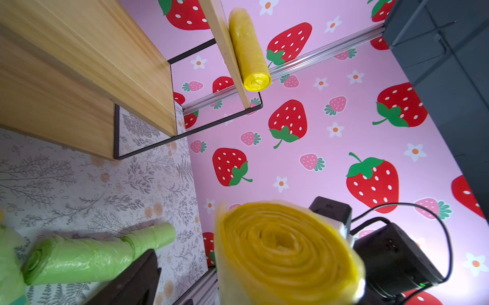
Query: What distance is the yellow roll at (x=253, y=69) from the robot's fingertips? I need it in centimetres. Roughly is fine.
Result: 27
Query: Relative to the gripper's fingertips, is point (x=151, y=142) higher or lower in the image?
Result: higher
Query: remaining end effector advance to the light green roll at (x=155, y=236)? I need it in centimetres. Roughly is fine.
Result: 22
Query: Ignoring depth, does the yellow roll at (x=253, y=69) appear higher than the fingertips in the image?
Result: yes
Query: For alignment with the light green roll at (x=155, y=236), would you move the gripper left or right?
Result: left
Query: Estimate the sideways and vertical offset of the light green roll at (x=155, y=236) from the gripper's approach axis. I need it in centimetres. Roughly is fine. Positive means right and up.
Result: [-20, -25]
